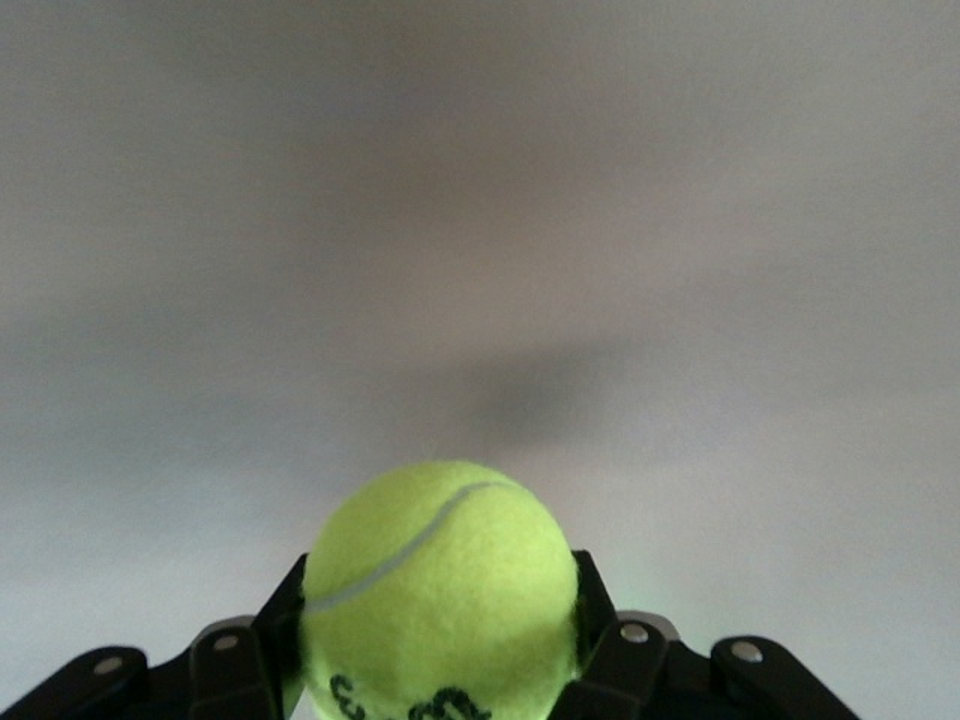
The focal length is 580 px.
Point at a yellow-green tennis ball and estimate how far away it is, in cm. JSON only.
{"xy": [441, 573], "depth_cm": 10.7}
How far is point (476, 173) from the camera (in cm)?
14.1
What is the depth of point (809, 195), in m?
0.15
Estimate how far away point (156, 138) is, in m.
0.13
